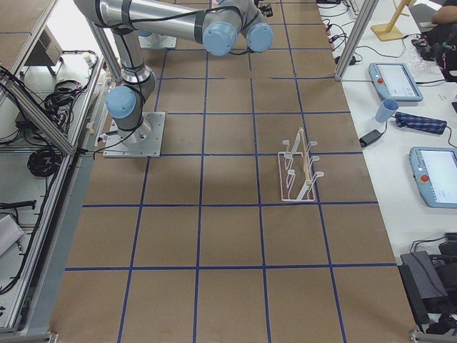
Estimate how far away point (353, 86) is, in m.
1.492
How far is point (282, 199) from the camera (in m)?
1.072
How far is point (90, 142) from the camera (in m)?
2.171
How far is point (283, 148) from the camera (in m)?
1.195
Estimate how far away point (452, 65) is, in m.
1.788
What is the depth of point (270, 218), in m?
1.033
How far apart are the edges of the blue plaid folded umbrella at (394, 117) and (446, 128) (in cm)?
23.7
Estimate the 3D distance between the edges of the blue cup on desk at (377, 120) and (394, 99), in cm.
12.5
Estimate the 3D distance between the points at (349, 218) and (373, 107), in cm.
70.7
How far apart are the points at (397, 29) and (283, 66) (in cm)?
90.7
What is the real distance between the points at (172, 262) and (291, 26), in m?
1.520
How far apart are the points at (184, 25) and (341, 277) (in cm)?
93.3
